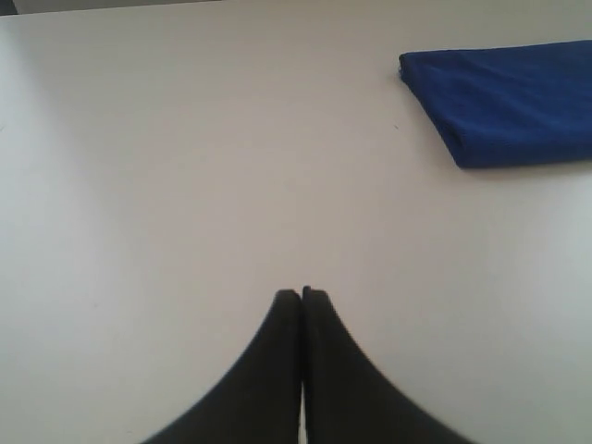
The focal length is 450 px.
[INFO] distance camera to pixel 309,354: 8.8 cm
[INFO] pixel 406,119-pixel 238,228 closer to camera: pixel 238,228
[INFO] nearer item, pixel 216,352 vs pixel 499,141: pixel 216,352
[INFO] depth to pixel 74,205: 35.1 cm
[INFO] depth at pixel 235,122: 42.8 cm
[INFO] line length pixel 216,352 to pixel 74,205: 17.7 cm
